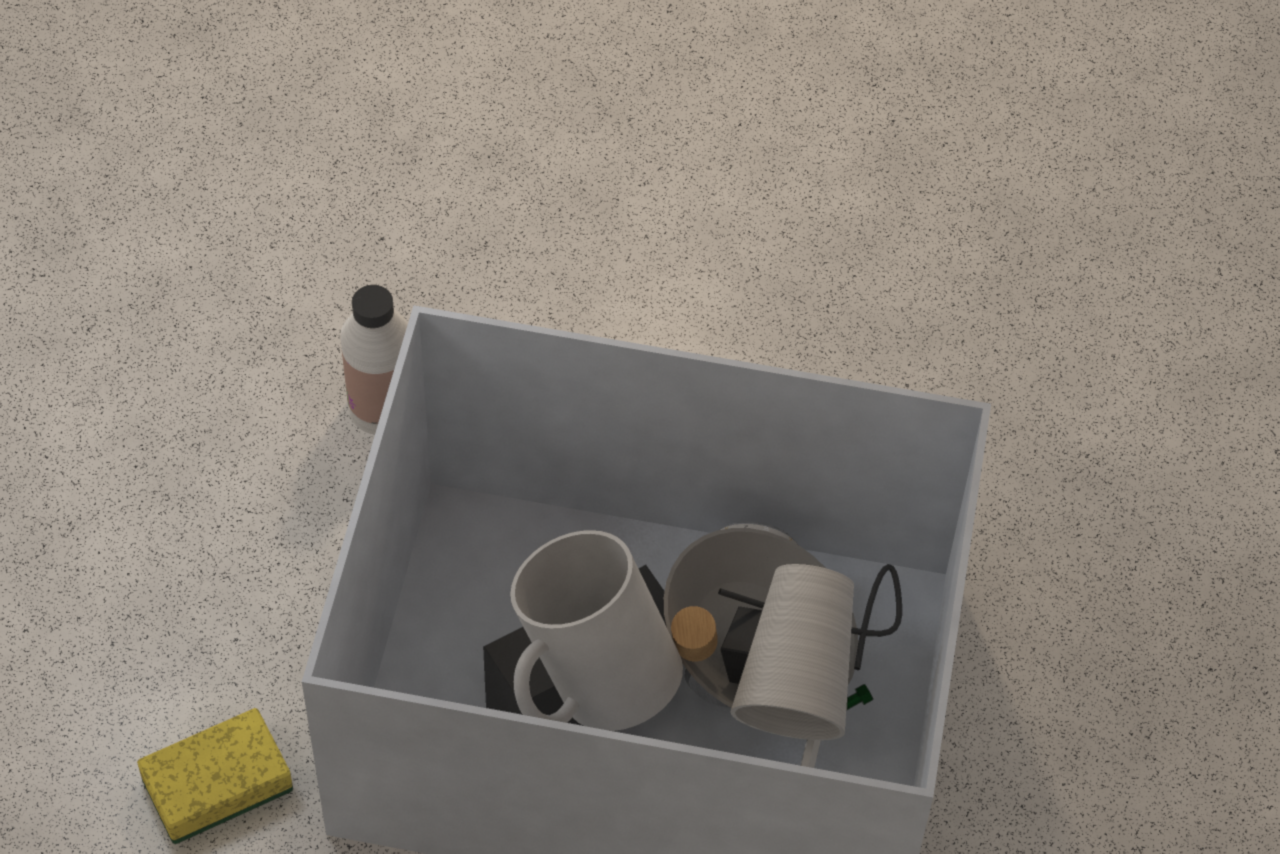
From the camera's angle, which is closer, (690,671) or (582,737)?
(582,737)

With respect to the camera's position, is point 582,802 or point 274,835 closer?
point 582,802

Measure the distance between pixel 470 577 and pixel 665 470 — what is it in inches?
6.55

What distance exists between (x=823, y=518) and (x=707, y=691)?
0.669ft

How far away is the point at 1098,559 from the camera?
6.766 feet

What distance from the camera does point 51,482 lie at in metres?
2.078

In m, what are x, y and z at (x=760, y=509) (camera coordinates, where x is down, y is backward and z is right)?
(0.060, -2.024, 0.088)

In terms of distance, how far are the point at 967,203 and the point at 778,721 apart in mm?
572

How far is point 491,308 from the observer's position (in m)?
2.178

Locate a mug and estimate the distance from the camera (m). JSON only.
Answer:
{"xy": [598, 650], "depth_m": 1.786}

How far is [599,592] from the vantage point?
186.5 centimetres

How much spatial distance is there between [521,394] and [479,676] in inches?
8.14

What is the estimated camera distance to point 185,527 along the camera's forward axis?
2.059 m

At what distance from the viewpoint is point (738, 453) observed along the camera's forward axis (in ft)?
6.462

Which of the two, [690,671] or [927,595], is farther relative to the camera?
[927,595]

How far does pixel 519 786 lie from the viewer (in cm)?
180.2

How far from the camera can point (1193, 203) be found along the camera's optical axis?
225.4 centimetres

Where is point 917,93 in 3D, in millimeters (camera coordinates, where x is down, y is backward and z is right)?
(-278, -2313, 231)
